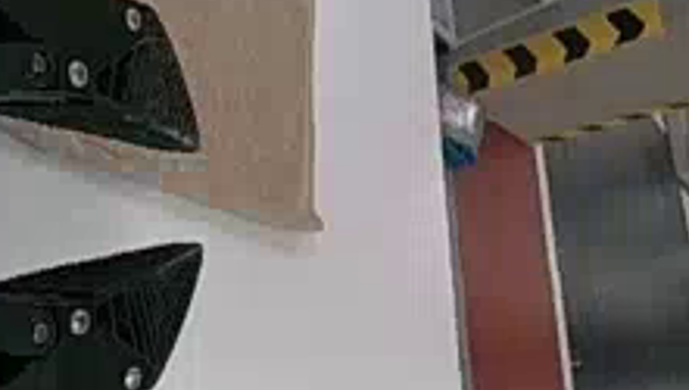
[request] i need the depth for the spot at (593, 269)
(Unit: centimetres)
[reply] I'd say 353.7 centimetres.
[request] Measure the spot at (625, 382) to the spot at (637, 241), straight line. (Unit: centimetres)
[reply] 121.1 centimetres
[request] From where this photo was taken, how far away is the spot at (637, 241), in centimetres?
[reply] Somewhere near 440.9 centimetres.
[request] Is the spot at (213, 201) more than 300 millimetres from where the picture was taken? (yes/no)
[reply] yes
